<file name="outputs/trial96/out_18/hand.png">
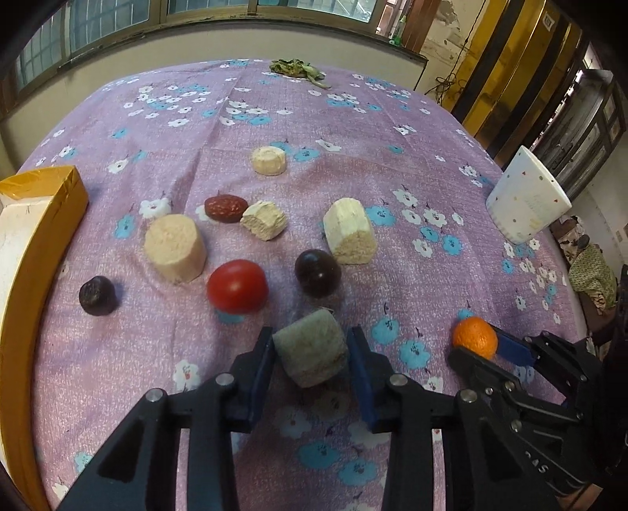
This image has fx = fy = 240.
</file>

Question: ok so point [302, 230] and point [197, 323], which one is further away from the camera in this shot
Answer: Point [302, 230]

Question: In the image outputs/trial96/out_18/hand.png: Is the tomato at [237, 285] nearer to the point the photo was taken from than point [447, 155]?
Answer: Yes

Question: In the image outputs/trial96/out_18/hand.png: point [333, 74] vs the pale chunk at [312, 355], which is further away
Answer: Point [333, 74]

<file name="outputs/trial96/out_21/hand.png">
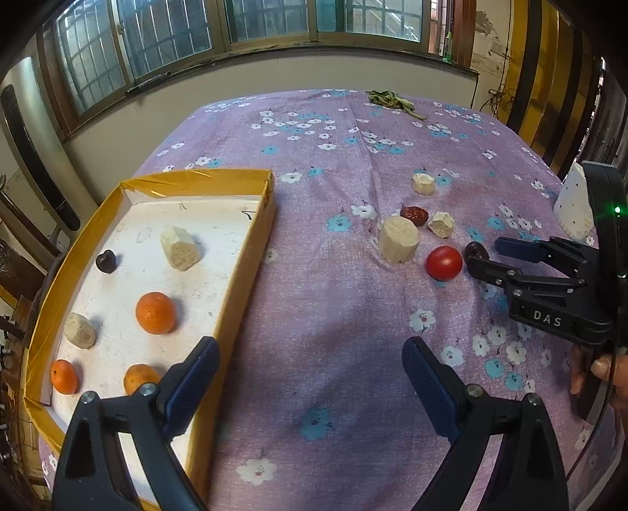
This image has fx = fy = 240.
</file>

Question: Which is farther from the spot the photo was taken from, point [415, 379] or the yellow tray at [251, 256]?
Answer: The yellow tray at [251, 256]

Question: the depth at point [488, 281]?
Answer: Roughly 15.2 cm

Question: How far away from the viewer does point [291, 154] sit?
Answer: Roughly 31.1 cm

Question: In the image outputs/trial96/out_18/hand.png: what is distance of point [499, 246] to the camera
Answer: Roughly 21.4 cm

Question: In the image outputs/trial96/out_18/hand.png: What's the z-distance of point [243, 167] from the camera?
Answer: Roughly 18.8 cm

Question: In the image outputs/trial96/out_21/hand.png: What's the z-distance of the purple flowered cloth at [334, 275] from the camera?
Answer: Roughly 19.7 cm

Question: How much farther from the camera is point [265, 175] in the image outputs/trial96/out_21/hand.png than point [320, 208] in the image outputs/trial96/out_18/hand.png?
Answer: 4.6 cm

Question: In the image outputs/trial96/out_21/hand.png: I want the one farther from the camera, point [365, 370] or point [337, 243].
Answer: Point [337, 243]

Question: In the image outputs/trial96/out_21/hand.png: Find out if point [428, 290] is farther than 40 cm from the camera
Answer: No

